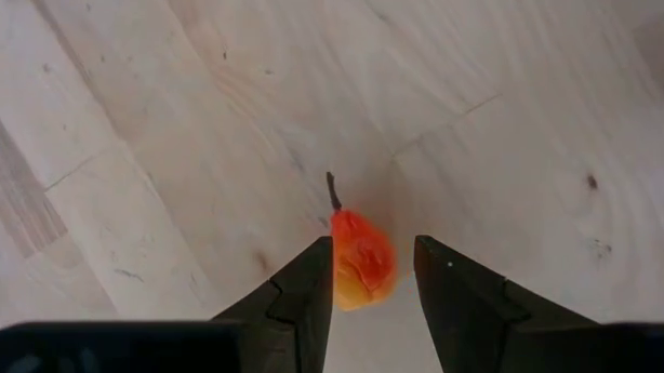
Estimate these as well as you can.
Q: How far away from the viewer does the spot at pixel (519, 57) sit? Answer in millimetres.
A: The spot at pixel (519, 57) sits about 127 mm away.
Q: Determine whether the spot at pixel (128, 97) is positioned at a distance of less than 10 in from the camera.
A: Yes
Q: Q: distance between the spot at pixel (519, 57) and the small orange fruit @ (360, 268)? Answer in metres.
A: About 0.097 m apart.
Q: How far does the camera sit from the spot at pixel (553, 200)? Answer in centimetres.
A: 12.9 cm, roughly.
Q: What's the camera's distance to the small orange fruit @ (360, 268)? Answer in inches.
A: Estimated at 4.5 in.
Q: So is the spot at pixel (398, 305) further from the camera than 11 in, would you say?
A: No
